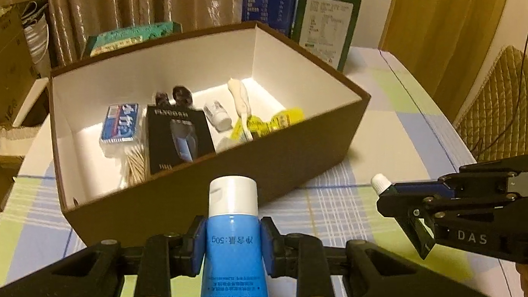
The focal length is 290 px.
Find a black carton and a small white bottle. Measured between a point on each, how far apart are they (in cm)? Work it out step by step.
Black carton: at (178, 138), depth ≈ 32.9 cm
Small white bottle: at (217, 113), depth ≈ 41.1 cm
Offset across the image ≈ 5.7 cm
Depth offset = 41.1 - 32.9 = 8.2 cm
Straight-line distance = √(offset across the image² + depth offset²) = √(5.7² + 8.2²) = 10.0 cm
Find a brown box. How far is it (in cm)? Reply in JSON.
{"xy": [199, 184], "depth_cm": 23.9}
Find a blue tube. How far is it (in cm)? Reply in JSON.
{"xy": [232, 246], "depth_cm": 13.3}
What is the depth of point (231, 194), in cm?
14.9
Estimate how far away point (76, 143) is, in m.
0.387
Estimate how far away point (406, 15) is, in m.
0.616
